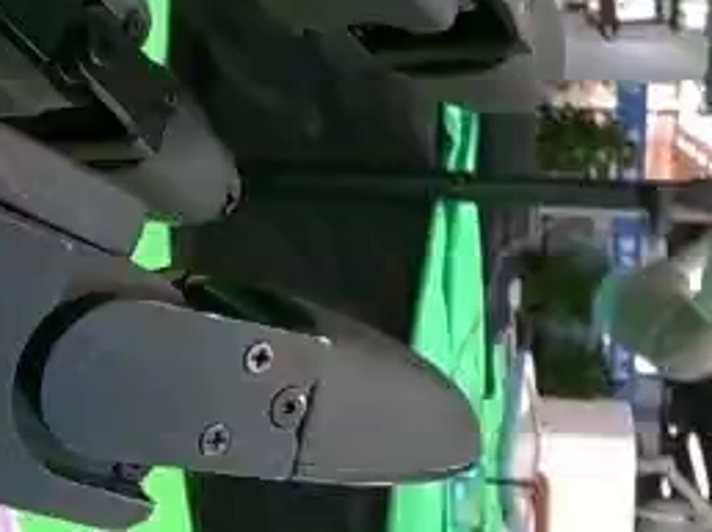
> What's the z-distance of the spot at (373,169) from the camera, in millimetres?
approximately 851 mm
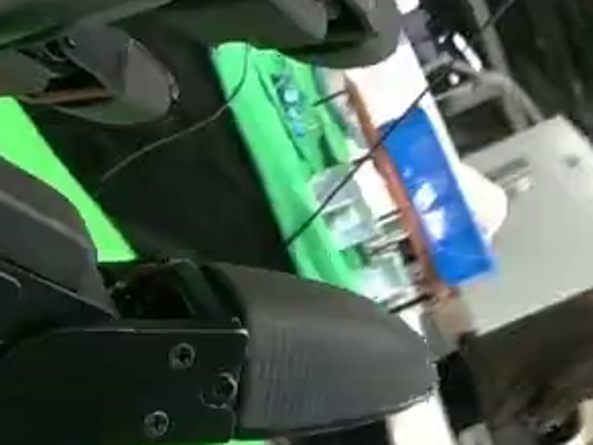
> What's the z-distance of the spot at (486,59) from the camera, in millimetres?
approximately 6583 mm
